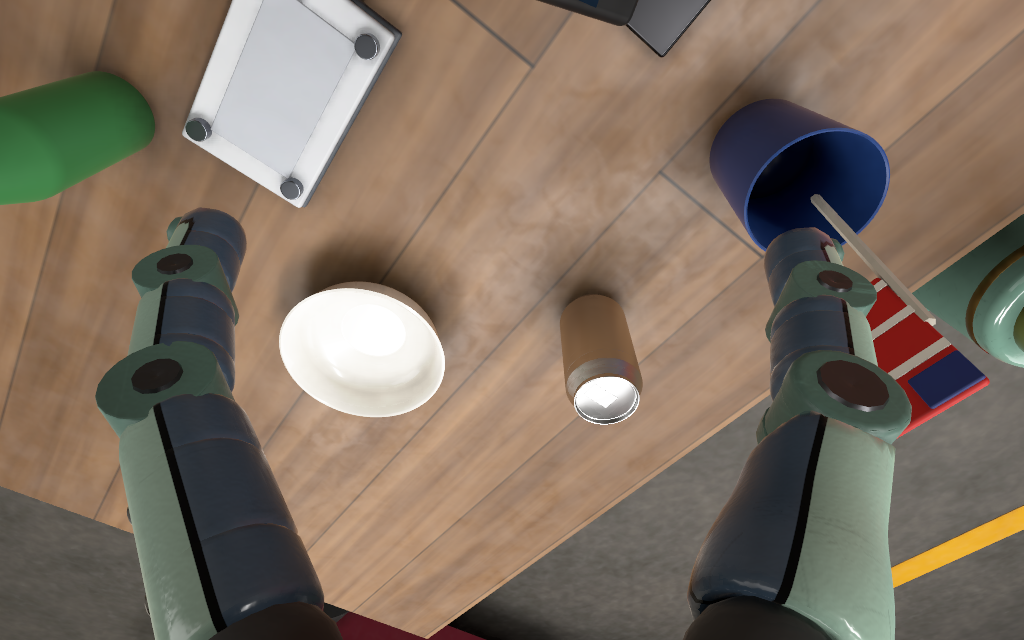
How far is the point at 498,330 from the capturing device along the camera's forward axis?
0.531m

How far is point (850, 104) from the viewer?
0.404 meters

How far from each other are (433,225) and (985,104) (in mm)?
436

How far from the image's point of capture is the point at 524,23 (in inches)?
14.89

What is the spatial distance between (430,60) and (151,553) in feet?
1.338

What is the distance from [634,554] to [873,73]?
7.317ft

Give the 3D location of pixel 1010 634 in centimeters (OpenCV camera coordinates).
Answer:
(240.8, 151.9, 258.9)

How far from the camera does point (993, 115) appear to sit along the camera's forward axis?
0.407m

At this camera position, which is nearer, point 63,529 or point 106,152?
point 106,152

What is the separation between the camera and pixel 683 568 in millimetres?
2324

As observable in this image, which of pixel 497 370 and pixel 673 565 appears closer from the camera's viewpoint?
pixel 497 370

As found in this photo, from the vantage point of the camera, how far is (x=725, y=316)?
516 millimetres

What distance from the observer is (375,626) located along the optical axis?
6.628 ft

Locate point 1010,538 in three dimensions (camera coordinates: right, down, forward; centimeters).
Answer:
(200.4, 87.8, 215.5)

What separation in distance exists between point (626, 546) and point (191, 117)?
225.6cm

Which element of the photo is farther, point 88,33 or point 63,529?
point 63,529

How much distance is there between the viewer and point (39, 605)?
261.9 centimetres

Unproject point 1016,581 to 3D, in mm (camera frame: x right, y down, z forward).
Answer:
(2192, 1136, 2329)

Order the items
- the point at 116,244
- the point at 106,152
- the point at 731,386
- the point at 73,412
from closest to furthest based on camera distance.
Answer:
the point at 106,152 < the point at 116,244 < the point at 731,386 < the point at 73,412

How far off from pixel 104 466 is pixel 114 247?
13.13 inches

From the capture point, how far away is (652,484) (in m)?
2.010

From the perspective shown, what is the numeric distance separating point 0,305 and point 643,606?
265.0cm

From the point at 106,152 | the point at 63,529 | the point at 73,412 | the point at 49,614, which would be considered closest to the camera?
the point at 106,152
